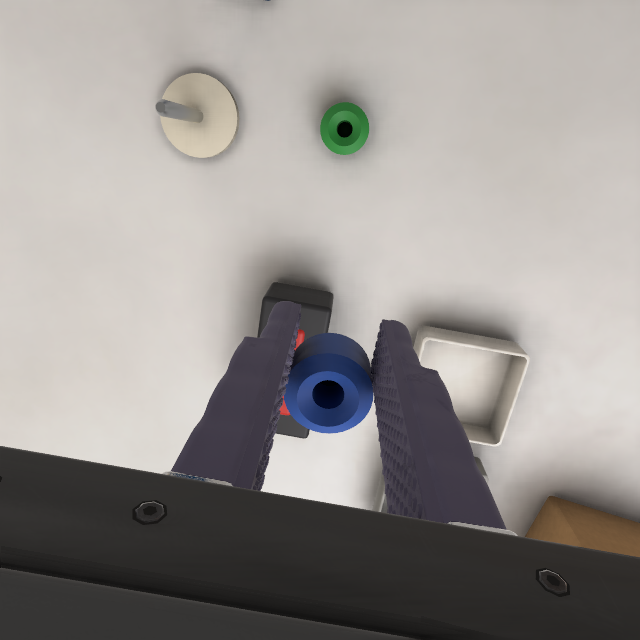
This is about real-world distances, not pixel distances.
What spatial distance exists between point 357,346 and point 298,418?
0.039 metres

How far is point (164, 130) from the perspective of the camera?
37.5 cm

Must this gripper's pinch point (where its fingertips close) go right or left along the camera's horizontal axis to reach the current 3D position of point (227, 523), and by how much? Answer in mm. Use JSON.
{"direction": "left", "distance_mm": 20}

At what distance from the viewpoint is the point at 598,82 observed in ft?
1.158

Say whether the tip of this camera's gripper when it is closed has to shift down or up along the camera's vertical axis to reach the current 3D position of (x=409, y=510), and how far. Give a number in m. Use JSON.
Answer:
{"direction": "down", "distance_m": 0.035}

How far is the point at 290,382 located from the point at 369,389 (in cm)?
3.1

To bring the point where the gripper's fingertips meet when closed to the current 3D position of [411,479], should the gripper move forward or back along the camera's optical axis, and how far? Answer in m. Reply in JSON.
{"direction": "back", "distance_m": 0.101}

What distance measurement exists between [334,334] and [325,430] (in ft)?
0.132

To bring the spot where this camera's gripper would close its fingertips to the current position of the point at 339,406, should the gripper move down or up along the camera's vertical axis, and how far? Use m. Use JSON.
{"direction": "down", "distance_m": 0.028}

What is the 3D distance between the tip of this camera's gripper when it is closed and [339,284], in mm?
210

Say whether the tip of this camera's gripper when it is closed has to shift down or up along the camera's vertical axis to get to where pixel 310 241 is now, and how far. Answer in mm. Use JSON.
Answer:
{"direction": "up", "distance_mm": 73}

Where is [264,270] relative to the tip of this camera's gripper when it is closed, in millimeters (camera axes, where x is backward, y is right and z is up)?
(-207, -55, 50)

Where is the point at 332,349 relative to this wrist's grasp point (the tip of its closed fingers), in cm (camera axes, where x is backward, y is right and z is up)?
(1.7, -0.2, -0.4)

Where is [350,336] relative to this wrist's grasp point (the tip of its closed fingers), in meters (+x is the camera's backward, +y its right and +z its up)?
(-0.222, 0.020, -0.007)

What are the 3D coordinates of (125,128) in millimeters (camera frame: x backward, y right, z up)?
(-384, -155, 152)

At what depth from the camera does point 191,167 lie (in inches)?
15.38

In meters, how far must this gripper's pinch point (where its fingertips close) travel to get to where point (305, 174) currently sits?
0.218

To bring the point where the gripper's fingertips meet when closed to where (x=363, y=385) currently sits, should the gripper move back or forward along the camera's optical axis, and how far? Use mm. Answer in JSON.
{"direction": "back", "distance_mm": 20}

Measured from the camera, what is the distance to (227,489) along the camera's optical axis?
0.076 meters

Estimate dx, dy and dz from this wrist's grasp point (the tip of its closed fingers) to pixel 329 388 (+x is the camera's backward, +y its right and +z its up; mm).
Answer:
(-4, -3, -23)
